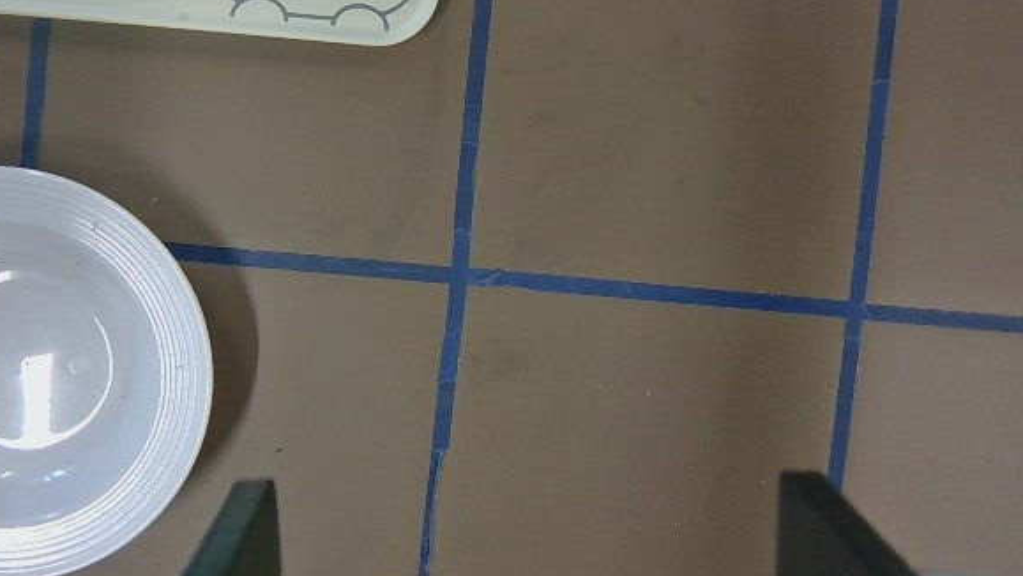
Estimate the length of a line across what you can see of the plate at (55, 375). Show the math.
True size: about 21.9 cm
Opposite edges: (52, 175), (52, 575)
Size in pixels = 575 - 175 = 400 px
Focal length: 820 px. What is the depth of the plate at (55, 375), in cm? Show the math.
Depth = focal length * true size / size in pixels = 820 * 21.9 / 400 = 44.9 cm
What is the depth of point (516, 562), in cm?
48.7
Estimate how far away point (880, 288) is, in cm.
49.0
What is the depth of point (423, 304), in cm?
47.6
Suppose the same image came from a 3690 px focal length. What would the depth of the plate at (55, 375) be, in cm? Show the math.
Depth = focal length * true size / size in pixels = 3690 * 21.9 / 400 = 202.0 cm
